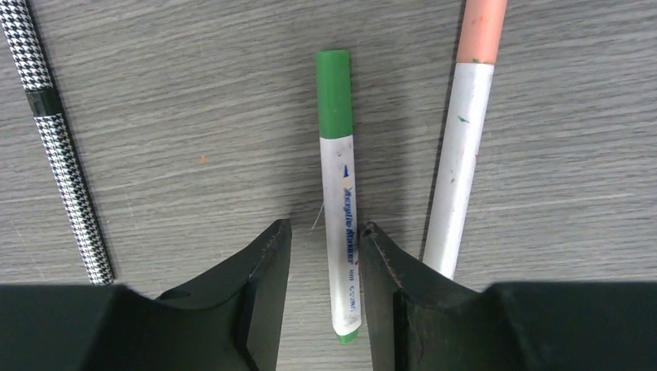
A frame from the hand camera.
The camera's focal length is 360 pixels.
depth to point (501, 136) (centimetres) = 13.1
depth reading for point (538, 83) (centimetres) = 12.4
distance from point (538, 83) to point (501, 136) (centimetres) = 2.2
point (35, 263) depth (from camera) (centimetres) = 18.1
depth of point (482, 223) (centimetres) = 14.2
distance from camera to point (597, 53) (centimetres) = 11.9
